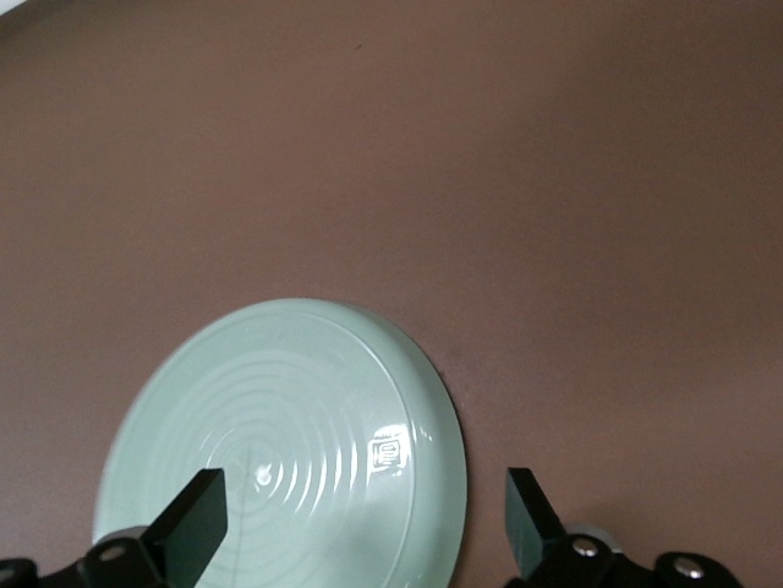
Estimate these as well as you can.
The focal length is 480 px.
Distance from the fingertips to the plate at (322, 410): 0.046 m.
